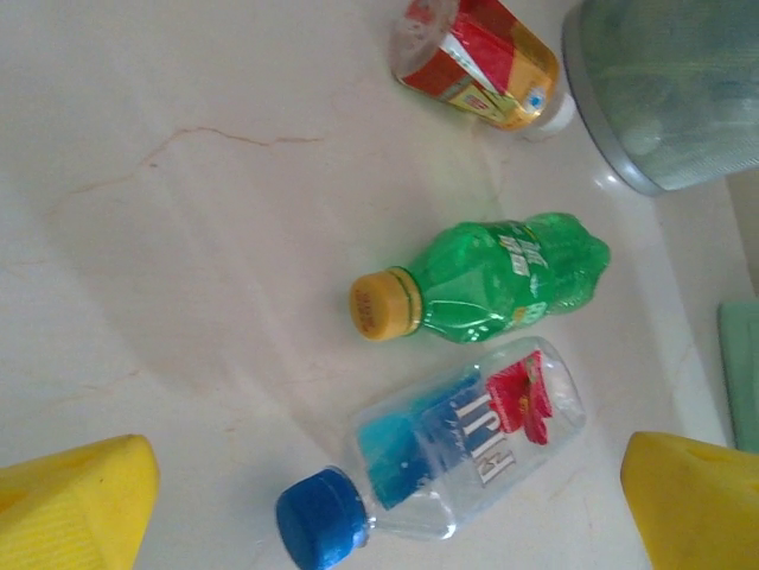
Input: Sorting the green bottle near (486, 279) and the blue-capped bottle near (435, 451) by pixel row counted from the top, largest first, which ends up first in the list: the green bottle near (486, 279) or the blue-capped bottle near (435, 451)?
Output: The blue-capped bottle.
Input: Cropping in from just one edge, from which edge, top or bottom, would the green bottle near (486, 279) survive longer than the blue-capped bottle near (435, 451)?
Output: Bottom.
